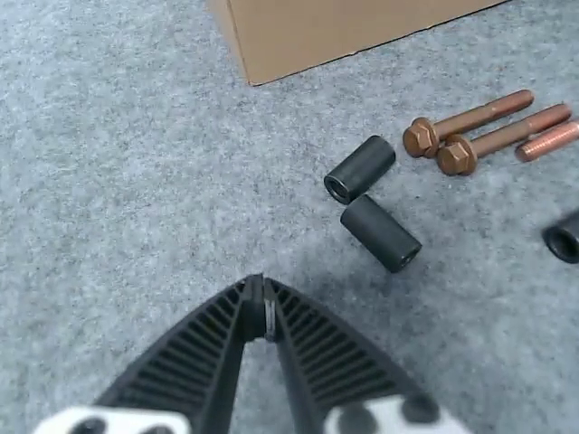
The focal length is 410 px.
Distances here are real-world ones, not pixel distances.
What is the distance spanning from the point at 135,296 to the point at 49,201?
0.079m

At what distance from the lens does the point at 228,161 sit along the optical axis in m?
0.223

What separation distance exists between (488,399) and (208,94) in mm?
213

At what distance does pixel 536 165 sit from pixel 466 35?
0.100 metres

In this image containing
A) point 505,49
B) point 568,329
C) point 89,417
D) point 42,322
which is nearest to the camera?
point 89,417

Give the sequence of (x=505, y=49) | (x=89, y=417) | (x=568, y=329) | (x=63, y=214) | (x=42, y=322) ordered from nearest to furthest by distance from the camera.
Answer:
(x=89, y=417), (x=568, y=329), (x=42, y=322), (x=63, y=214), (x=505, y=49)

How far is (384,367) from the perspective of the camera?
0.086 meters

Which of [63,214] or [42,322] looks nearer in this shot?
[42,322]

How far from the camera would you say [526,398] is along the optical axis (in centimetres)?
15.5

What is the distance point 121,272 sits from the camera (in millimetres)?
196

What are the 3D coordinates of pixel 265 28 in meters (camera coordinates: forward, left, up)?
(0.218, 0.012, 0.101)

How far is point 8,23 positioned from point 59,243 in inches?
8.35

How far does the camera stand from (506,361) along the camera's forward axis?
162 mm

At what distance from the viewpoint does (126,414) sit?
72 mm

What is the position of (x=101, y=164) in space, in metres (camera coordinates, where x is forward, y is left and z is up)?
(0.230, 0.105, 0.030)

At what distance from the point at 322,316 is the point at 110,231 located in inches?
5.66

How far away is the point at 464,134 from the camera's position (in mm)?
215

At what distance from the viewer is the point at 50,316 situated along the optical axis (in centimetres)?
18.9

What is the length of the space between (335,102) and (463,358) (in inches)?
5.87

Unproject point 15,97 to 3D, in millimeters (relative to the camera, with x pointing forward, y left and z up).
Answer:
(265, 176, 78)

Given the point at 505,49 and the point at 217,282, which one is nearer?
the point at 217,282

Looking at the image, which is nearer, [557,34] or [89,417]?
[89,417]

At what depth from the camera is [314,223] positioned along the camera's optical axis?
7.84 inches
